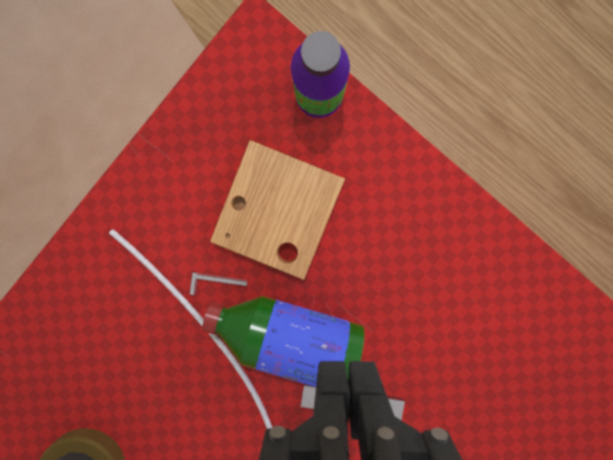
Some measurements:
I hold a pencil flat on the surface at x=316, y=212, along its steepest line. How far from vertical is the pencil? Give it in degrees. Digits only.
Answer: 90
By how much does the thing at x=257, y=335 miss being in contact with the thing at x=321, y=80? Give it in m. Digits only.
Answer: 0.19
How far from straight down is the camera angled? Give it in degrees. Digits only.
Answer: 3
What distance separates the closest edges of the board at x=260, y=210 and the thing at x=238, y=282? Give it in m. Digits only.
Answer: 0.03
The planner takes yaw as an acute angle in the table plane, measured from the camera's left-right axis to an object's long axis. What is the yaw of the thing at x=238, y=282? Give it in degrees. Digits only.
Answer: 8
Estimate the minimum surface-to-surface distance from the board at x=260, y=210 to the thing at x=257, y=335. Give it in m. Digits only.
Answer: 0.03
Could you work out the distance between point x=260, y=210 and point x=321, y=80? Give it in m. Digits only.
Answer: 0.15
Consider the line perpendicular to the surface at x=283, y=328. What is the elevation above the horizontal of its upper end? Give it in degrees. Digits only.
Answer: 56
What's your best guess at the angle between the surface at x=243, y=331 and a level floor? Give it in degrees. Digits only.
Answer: 37
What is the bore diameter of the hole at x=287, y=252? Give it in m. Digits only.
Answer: 0.02
